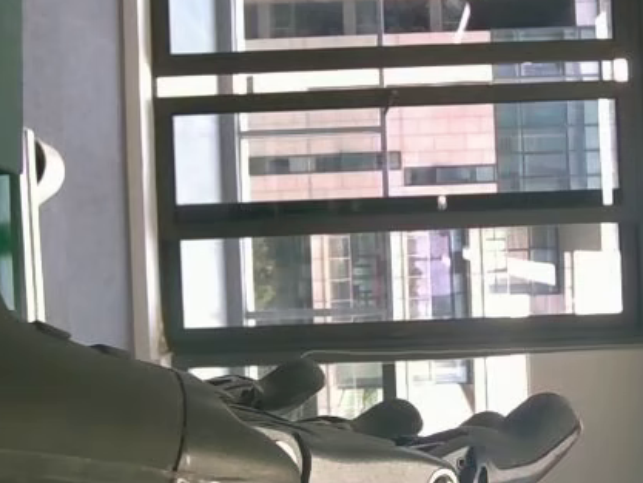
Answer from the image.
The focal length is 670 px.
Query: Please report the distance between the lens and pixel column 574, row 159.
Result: 2026 millimeters
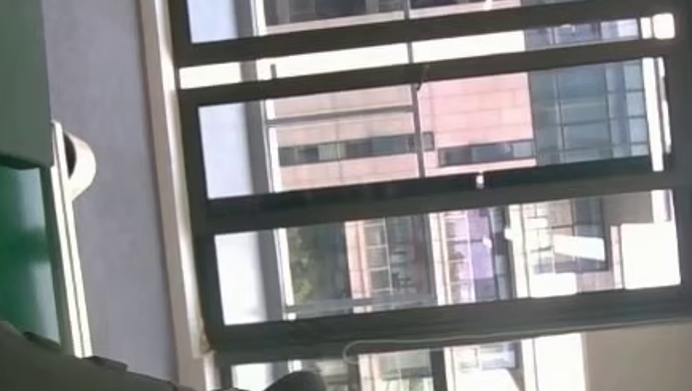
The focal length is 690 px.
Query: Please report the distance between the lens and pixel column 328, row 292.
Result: 2161 millimeters
